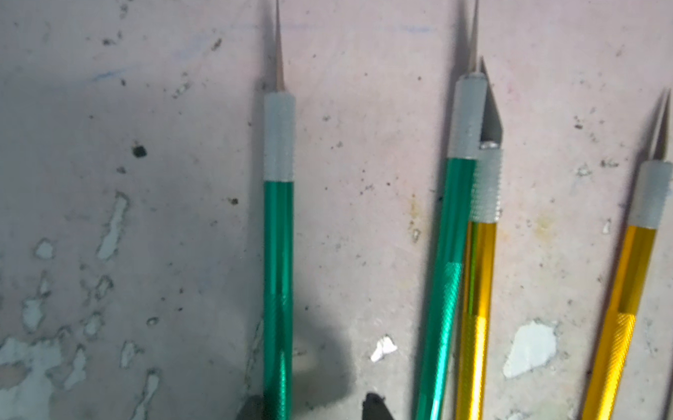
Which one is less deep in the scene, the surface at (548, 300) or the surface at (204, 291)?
the surface at (204, 291)
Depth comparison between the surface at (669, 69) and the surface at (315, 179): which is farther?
the surface at (669, 69)
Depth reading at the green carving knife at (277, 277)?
87 mm
